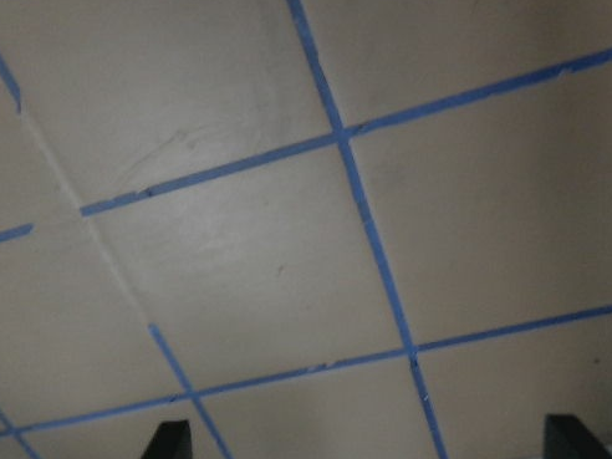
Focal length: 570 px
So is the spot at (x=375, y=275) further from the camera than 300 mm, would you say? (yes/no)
yes
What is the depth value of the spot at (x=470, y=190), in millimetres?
around 483 mm
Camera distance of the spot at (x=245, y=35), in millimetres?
around 433 mm
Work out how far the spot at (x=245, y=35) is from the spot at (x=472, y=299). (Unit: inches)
around 12.3 in
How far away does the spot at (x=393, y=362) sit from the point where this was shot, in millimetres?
around 590 mm
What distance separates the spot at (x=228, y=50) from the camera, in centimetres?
around 44.1 cm
